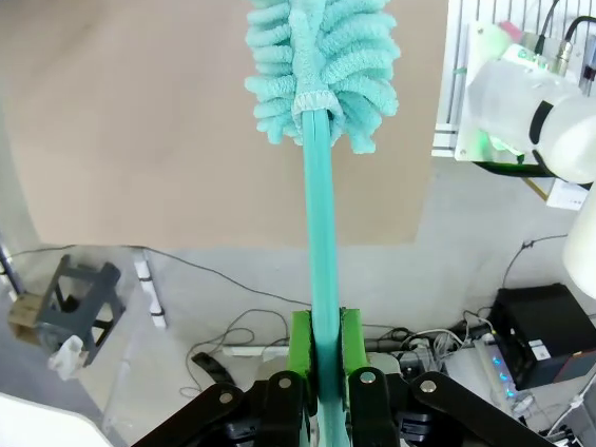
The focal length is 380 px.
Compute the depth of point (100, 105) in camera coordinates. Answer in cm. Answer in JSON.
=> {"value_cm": 42.6}
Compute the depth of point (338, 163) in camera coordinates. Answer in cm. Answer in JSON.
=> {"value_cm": 47.9}
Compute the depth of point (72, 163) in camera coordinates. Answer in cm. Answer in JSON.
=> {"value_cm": 46.6}
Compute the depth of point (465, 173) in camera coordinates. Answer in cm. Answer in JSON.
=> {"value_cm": 144.1}
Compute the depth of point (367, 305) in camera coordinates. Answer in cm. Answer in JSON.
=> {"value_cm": 179.5}
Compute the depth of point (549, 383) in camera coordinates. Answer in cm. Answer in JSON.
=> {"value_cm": 150.0}
